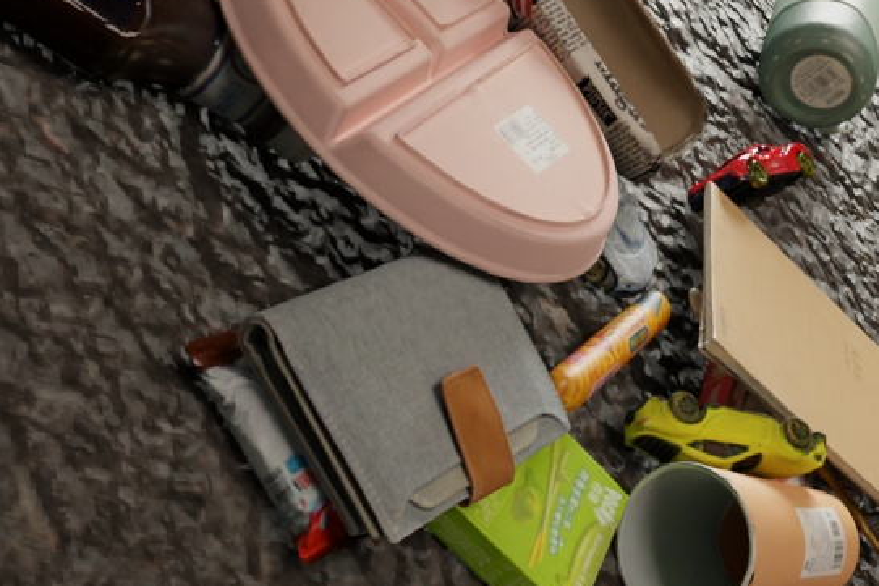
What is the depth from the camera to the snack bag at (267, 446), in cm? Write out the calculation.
Edge pixels: (204, 337), (330, 553)
Physical size across the view ≈ 9.8 cm
Apparent size = sqrt((330 - 204)^2 + (553 - 337)^2) = 250 px
Focal length ≈ 1490 px
Depth = focal length * physical size / apparent size = 1490 * 9.8 / 250 = 58.4 cm
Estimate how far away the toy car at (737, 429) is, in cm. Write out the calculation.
Edge pixels: (628, 419), (826, 452)
Physical size across the view ≈ 10.2 cm
Apparent size = sqrt((826 - 628)^2 + (452 - 419)^2) = 201 px
Depth = focal length * physical size / apparent size = 1490 * 10.2 / 201 = 75.6 cm
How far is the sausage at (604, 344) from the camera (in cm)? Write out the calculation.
Edge pixels: (557, 394), (669, 300)
Physical size across the view ≈ 7.3 cm
Apparent size = sqrt((669 - 557)^2 + (394 - 300)^2) = 146 px
Depth = focal length * physical size / apparent size = 1490 * 7.3 / 146 = 74.5 cm
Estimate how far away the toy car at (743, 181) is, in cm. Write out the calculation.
Edge pixels: (689, 202), (808, 148)
Physical size across the view ≈ 8.0 cm
Apparent size = sqrt((808 - 689)^2 + (202 - 148)^2) = 131 px
Depth = focal length * physical size / apparent size = 1490 * 8.0 / 131 = 91.0 cm
